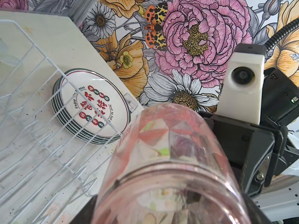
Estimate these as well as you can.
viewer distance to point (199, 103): 703 mm
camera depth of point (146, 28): 661 mm
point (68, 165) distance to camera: 384 mm
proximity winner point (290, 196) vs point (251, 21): point (290, 196)
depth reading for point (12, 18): 480 mm
